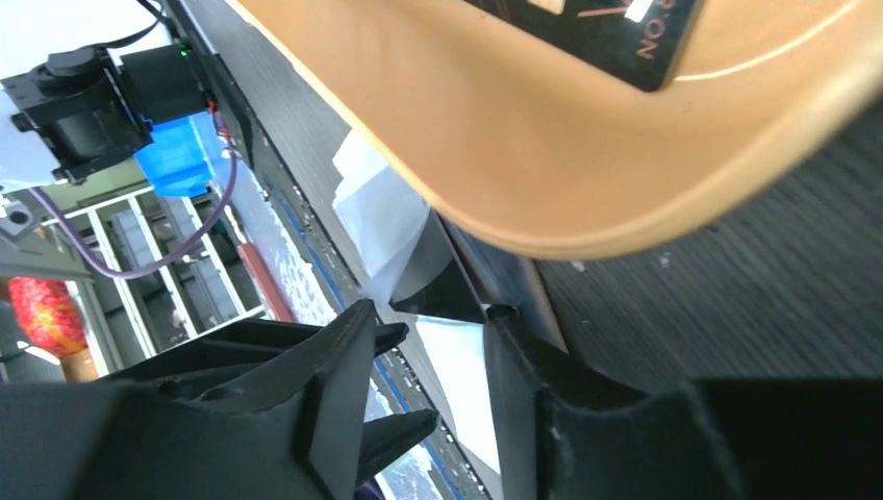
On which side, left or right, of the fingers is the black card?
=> Right.
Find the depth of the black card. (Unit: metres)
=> About 0.070 m.
